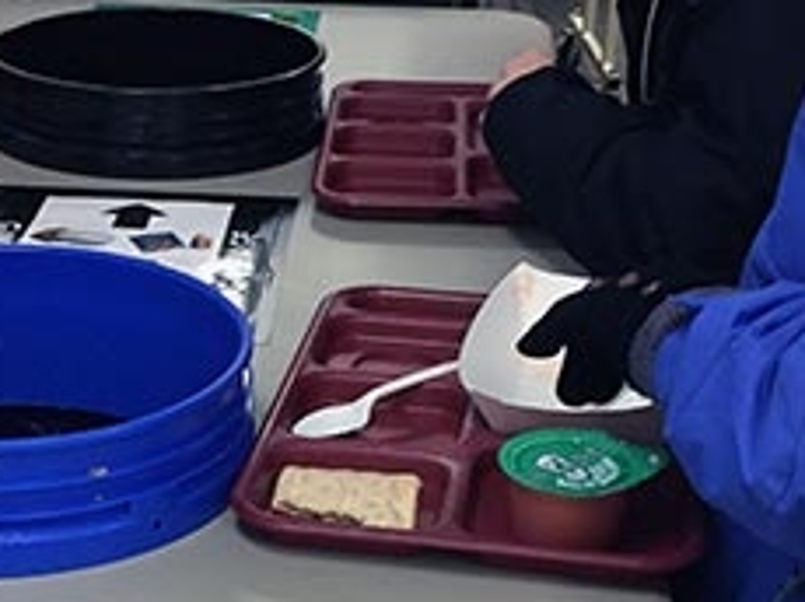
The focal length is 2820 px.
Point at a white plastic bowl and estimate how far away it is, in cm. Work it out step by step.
Pixel: (533, 376)
Endpoints: (481, 306), (638, 439)
Size in pixels = √((638 - 481)² + (439 - 306)²) = 206 px
Real size ≈ 13.1 cm
Distance = focal length × real size / size in pixels = 2820 × 13.1 / 206 = 179.3 cm
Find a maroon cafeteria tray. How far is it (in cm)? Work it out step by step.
Pixel: (432, 449)
Endpoints: (285, 379), (684, 565)
Size in pixels = √((684 - 285)² + (565 - 379)²) = 440 px
Real size ≈ 27.0 cm
Distance = focal length × real size / size in pixels = 2820 × 27.0 / 440 = 173.0 cm
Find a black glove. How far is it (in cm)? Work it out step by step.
Pixel: (596, 334)
Endpoints: (558, 393), (649, 278)
Size in pixels = √((649 - 558)² + (393 - 278)²) = 147 px
Real size ≈ 8.9 cm
Distance = focal length × real size / size in pixels = 2820 × 8.9 / 147 = 170.7 cm
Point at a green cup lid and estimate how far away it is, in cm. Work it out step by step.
Pixel: (579, 463)
Endpoints: (498, 460), (666, 463)
Size in pixels = √((666 - 498)² + (463 - 460)²) = 168 px
Real size ≈ 9.8 cm
Distance = focal length × real size / size in pixels = 2820 × 9.8 / 168 = 164.5 cm
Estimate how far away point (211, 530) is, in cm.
167.6
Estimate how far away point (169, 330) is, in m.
1.84
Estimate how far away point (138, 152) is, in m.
2.18
